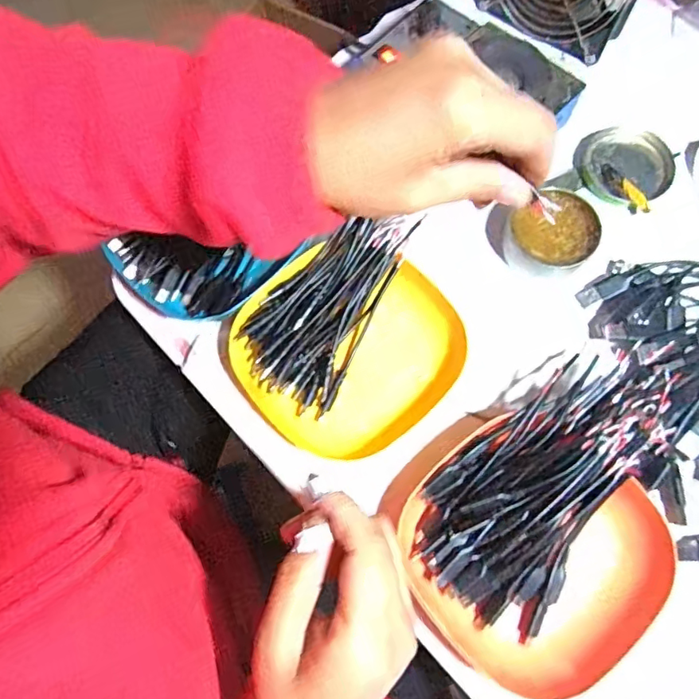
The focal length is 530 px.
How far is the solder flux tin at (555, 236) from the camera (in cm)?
38.0
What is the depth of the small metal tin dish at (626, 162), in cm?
40.7
